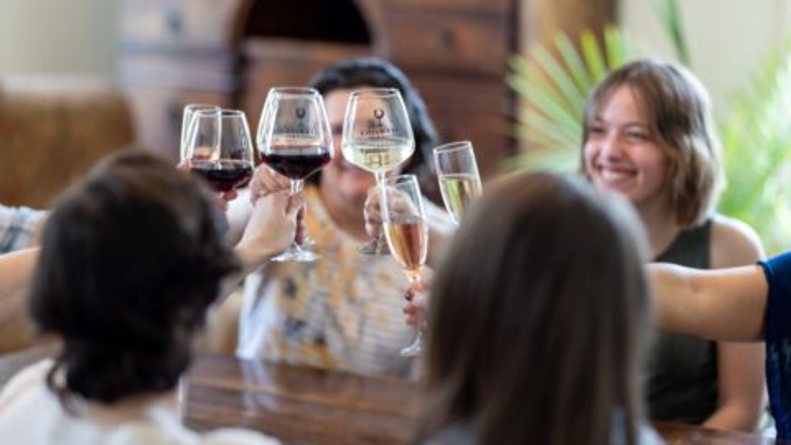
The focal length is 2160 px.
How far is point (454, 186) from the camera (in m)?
2.564
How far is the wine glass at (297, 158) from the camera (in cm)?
256.3
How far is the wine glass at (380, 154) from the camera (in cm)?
258.6
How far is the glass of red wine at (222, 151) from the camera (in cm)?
256.5
